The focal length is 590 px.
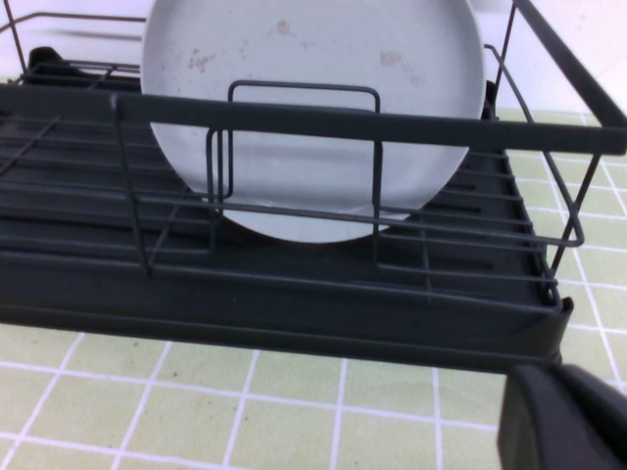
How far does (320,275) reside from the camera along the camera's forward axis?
386mm

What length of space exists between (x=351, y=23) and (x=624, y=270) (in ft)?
0.90

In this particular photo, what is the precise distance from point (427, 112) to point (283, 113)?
149 mm

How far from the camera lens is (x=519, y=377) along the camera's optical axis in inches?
4.29

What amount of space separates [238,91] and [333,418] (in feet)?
0.73

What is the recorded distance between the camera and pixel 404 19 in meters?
0.38

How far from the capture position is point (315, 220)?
0.40 meters

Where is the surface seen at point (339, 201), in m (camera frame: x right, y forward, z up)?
(0.019, 0.408, 0.032)

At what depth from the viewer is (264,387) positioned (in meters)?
0.34

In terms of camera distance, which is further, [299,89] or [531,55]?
[531,55]

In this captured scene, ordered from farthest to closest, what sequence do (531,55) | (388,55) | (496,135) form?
1. (531,55)
2. (388,55)
3. (496,135)

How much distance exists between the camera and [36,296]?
354 millimetres

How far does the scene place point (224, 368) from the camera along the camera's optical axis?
0.35 meters

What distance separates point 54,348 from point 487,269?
0.28m

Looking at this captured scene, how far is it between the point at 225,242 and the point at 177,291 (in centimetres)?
5.8

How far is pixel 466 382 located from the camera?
0.36m

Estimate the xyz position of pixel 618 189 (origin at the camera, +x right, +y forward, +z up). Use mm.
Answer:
(279, 545, 53)

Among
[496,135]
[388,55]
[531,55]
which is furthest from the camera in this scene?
[531,55]

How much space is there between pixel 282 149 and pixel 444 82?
114 millimetres

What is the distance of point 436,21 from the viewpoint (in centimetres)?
37.5

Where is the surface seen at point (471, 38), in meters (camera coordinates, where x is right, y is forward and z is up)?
(0.099, 0.370, 0.129)

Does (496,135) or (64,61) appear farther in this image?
(64,61)
